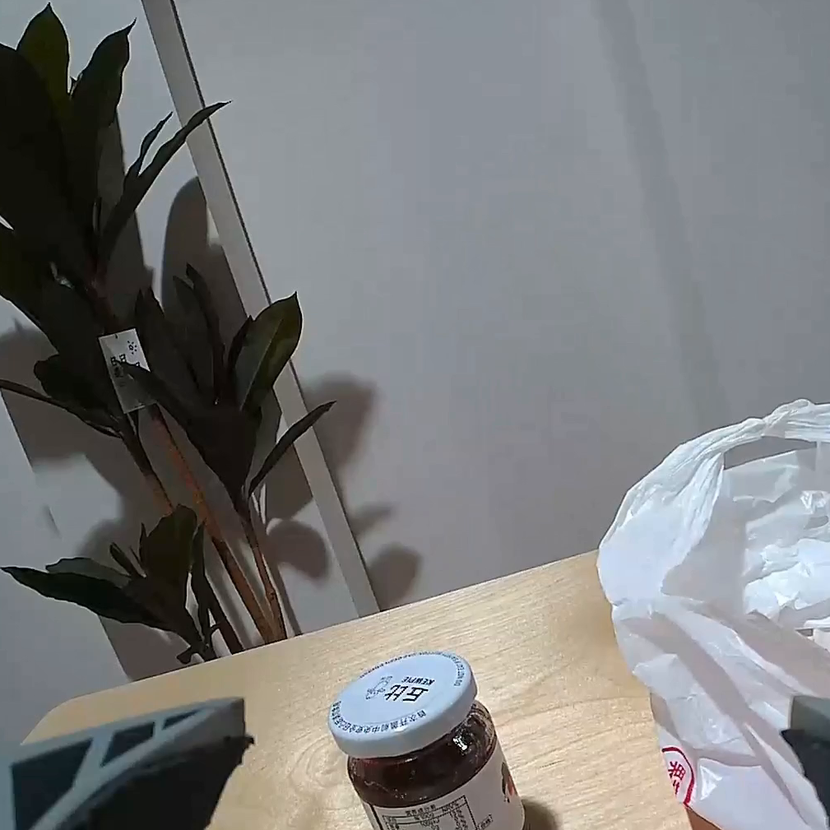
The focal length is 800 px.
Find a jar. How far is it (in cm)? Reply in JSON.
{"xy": [412, 731], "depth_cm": 27.2}
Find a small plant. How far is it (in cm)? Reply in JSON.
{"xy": [17, 131], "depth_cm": 103.2}
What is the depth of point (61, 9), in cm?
124.4
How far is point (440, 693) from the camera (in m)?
0.284
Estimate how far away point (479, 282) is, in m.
1.624
